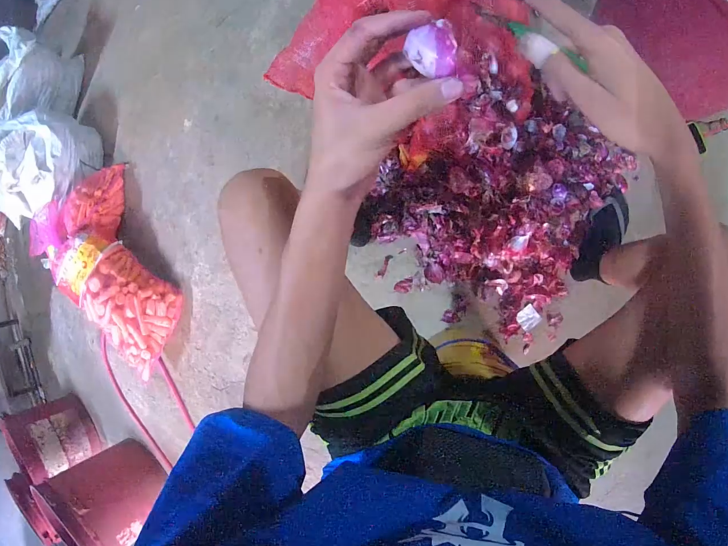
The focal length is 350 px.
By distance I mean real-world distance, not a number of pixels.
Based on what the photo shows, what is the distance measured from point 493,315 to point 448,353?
221mm

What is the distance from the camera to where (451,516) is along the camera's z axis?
24.5 centimetres

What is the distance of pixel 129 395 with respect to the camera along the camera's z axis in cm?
118.7

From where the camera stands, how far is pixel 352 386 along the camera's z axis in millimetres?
384

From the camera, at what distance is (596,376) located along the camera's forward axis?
32.4cm

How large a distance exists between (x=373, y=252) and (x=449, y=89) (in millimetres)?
635

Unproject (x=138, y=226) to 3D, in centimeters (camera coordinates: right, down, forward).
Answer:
(-99.4, -19.5, 130.7)

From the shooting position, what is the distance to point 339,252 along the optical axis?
11.40 inches

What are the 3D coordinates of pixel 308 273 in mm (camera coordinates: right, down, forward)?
(-44, 1, 280)

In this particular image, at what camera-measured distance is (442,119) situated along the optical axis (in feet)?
2.009

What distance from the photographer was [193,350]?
102.2 cm

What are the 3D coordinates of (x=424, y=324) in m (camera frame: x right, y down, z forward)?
(0.142, 0.122, 0.819)

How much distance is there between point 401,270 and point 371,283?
0.081 m

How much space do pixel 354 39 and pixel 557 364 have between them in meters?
0.426

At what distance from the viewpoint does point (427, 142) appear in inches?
25.82

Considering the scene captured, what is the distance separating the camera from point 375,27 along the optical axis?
0.187 m
